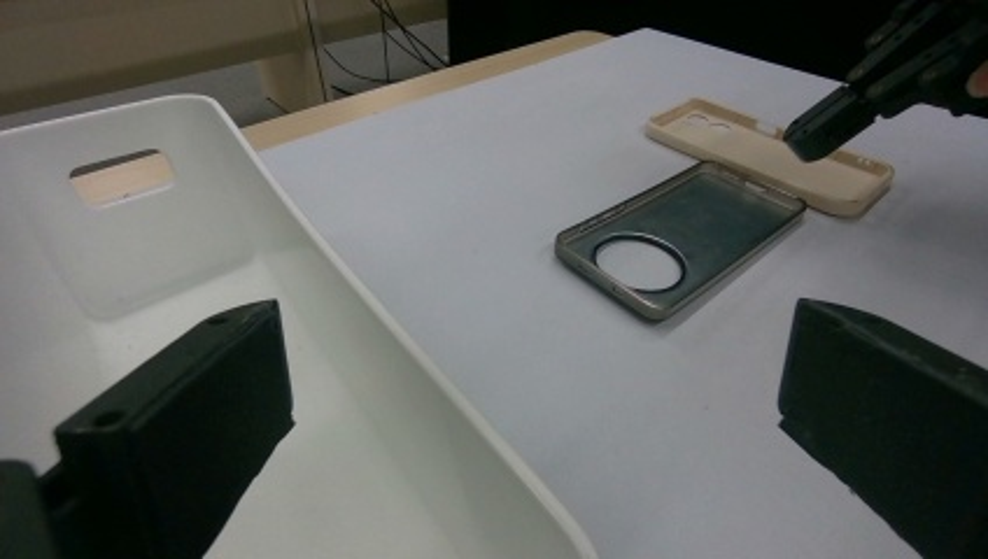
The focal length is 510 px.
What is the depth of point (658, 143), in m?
0.412
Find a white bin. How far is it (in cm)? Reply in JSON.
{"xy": [392, 480], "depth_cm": 19.8}
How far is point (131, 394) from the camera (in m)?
0.060
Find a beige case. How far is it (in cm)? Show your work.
Pixel: (842, 182)
Opposite edges: (652, 117), (878, 196)
Span in the image = √((878 - 652)² + (196 - 117)²) = 239 px
Actual span ≈ 17.2 cm
Distance from the camera = focal length · actual span / span in the image = 510 · 17.2 / 239 = 36.7 cm
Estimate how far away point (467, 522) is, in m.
0.152
